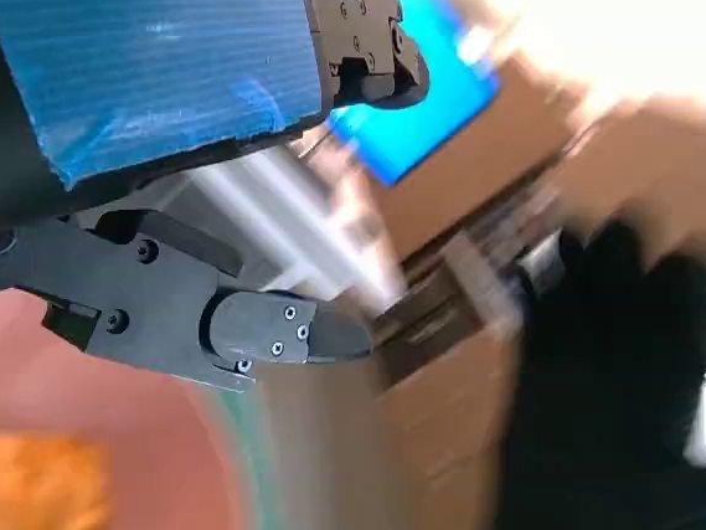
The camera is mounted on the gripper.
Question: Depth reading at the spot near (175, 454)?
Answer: 26 centimeters

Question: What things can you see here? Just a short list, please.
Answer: Gripper fingers, screws, blue rectangle, brown boxy shapes, black shape, orange patch

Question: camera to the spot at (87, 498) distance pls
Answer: 22 centimeters

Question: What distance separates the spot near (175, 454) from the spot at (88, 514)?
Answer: 5 centimeters

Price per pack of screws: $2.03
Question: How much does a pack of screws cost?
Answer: $2.03

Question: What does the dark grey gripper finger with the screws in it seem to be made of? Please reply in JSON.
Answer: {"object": "gripper finger", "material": "metal"}

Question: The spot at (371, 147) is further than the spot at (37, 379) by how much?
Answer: 99 centimeters

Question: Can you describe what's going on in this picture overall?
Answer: A robot gripper with two dark fingers reaches in from the left, sharp against a blurry background. Behind it are brown, boxy shapes and a bright blue rectangle, with a large black shape on the right. A pinkish-red area with an orange patch fills the lower left corner.

